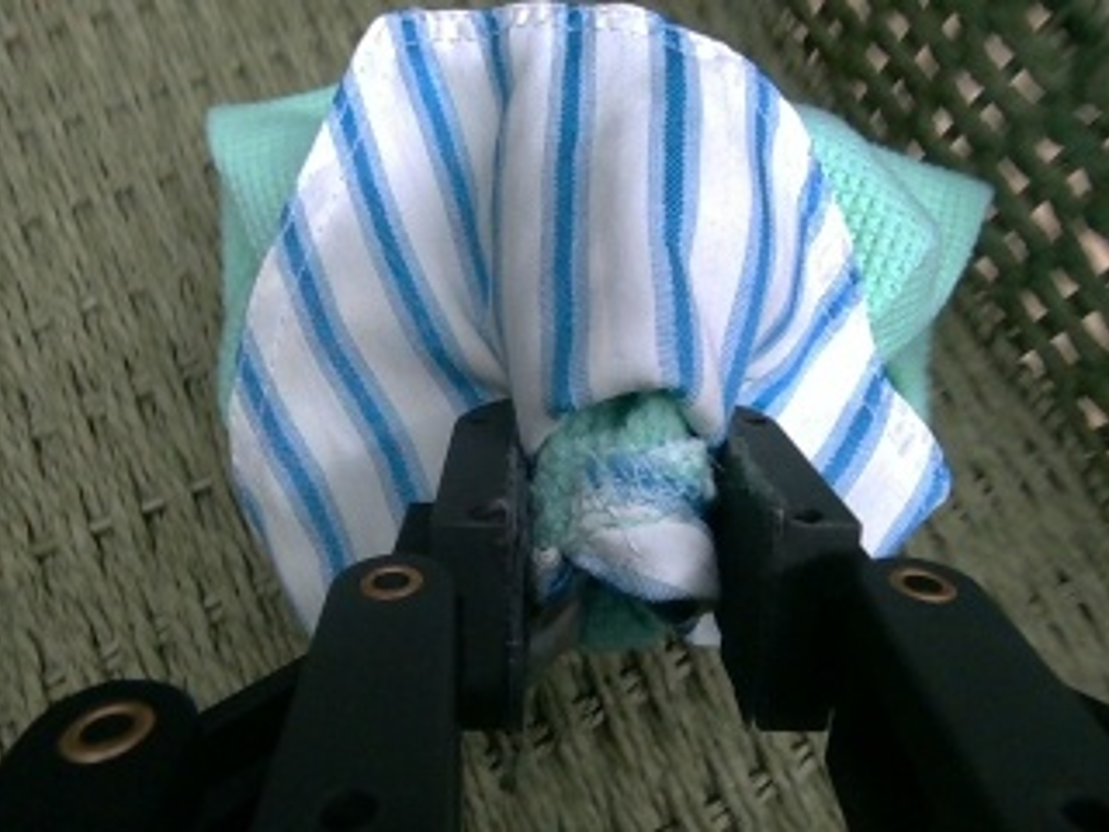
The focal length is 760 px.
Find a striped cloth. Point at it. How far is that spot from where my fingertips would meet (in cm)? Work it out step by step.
Where the fingertips would meet: at (608, 466), depth ≈ 11.4 cm
Striped cloth: at (563, 244), depth ≈ 9.0 cm
Ahead = object depth − fingertip depth = 9.0 − 11.4 = -2.4 cm
Right of the fingertips ≈ -0.7 cm
Down from the fingertips ≈ -2.8 cm
Total distance = √(ahead² + right² + down²) = √((-2.4)² + (-0.7)² + (-2.8)²) = 3.8 cm
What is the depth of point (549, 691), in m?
0.15
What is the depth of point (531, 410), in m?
0.09
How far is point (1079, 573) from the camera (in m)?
0.17
